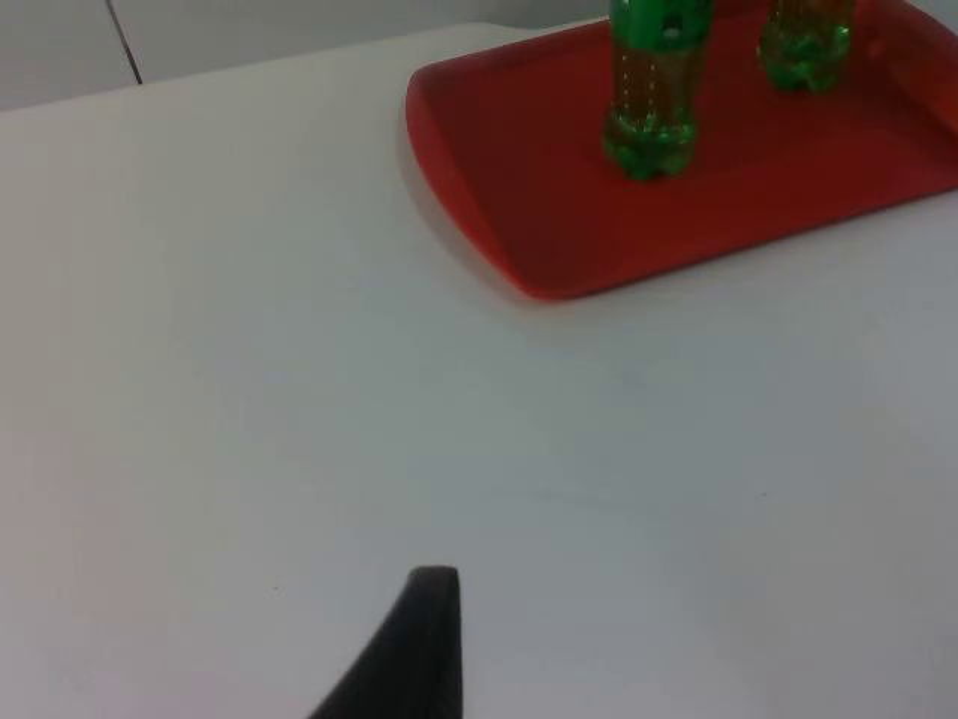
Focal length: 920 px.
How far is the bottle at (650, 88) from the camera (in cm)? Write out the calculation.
Physical size ≈ 4.9 cm
Endpoints: (614, 86), (694, 91)
Apparent size = √((694 − 614)² + (91 − 86)²) = 80 px
Depth = focal length × physical size ÷ apparent size = 920 × 4.9 ÷ 80 = 56.4 cm
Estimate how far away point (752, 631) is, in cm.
41.1
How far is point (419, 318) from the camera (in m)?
0.54
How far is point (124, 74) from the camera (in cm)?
68.9
